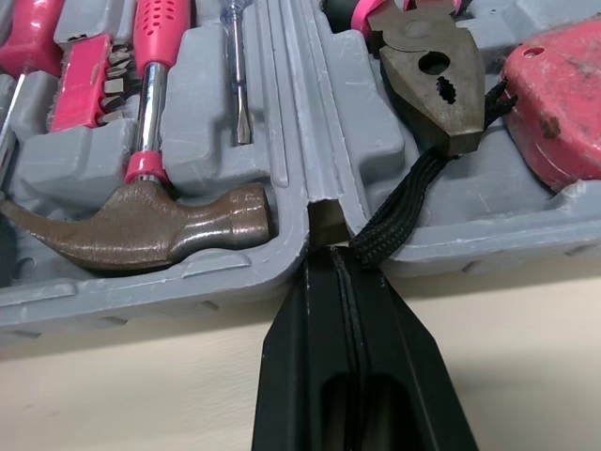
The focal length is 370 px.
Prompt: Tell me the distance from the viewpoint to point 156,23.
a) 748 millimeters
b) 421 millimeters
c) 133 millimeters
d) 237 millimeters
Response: c

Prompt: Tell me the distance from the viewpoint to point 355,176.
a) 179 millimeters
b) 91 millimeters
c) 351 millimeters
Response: b

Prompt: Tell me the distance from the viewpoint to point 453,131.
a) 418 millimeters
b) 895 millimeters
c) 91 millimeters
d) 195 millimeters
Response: c

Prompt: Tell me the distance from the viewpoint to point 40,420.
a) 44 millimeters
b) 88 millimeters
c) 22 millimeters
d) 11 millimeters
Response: b

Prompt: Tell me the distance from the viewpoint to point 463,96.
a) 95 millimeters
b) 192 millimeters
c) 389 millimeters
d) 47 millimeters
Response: a

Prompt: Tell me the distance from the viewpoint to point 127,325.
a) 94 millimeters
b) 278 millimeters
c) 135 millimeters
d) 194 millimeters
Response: a

